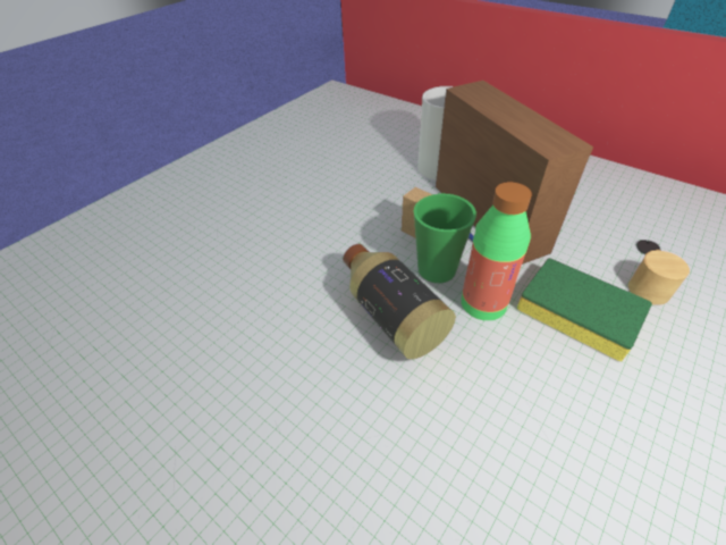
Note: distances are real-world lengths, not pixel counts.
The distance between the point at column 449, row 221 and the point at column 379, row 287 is 13.2 cm.
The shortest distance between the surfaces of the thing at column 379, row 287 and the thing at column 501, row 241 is 3.7 cm.
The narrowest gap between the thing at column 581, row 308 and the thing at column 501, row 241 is 1.0 cm.
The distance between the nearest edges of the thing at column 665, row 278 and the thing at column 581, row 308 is 2.3 cm.
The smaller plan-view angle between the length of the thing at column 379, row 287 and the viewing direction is 31 degrees.
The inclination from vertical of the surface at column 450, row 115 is 0 degrees.
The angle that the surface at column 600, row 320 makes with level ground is 0 degrees.
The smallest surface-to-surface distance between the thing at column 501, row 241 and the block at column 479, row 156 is 4.8 cm.
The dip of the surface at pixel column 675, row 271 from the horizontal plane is 2 degrees.
